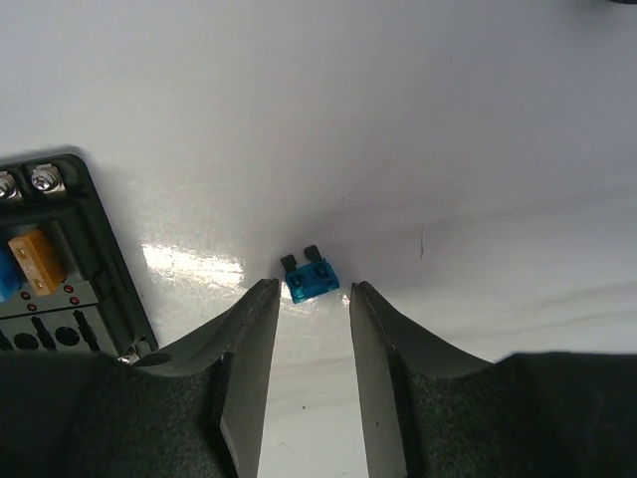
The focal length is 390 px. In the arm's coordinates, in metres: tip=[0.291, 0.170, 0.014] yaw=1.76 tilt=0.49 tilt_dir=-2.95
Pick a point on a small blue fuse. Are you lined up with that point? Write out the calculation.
Small blue fuse: pixel (309, 281)
Spot straight below the gripper: (306, 288)
Offset right in the picture ≈ 0.002 m
Offset up in the picture ≈ 0.003 m
Picture right, in the arm's axes = (cos(yaw), sin(yaw)) = (cos(1.76), sin(1.76)) = (-0.188, 0.982)
Picture up, in the arm's axes = (-sin(yaw), cos(yaw)) = (-0.982, -0.188)
Move = offset right × picture right + offset up × picture up = 0.002 × (-0.188, 0.982) + 0.003 × (-0.982, -0.188) = (-0.003, 0.001) m
Target = tip + move = (0.291, 0.170) + (-0.003, 0.001) = (0.288, 0.171) m
Length of the move = √((-0.003)² + 0.001²) = 0.003 m
Lined up (within 0.02 m)? 0.003 < 0.02, so yes
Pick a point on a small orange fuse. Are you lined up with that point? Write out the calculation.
Small orange fuse: pixel (36, 256)
Spot straight below the gripper: (306, 288)
Offset right in the picture ≈ -0.082 m
Offset up in the picture ≈ 0.024 m
Picture right, in the arm's axes = (cos(yaw), sin(yaw)) = (cos(1.76), sin(1.76)) = (-0.188, 0.982)
Picture up, in the arm's axes = (-sin(yaw), cos(yaw)) = (-0.982, -0.188)
Move = offset right × picture right + offset up × picture up = -0.082 × (-0.188, 0.982) + 0.024 × (-0.982, -0.188) = (-0.008, -0.085) m
Target = tip + move = (0.291, 0.170) + (-0.008, -0.085) = (0.283, 0.085) m
Length of the move = √((-0.008)² + (-0.085)²) = 0.085 m
Lined up (within 0.02 m)? 0.085 ≥ 0.02, so no
